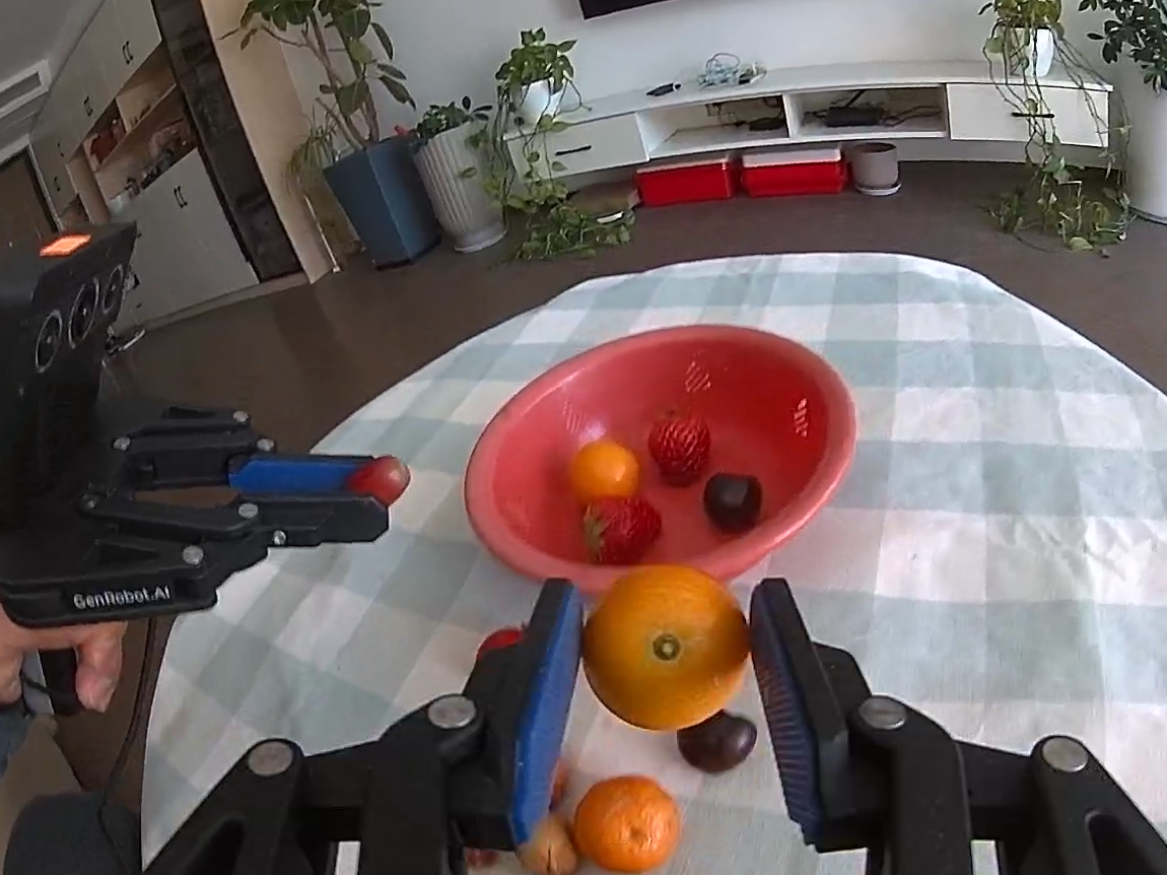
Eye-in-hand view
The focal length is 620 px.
The width of the orange at column 669, row 638 is 3 centimeters.
The estimated distance from the red bowl at column 775, row 405 to the orange at column 669, row 638 is 25 centimeters.
The camera sees the orange at column 669, row 638 at a depth of 11 centimeters.
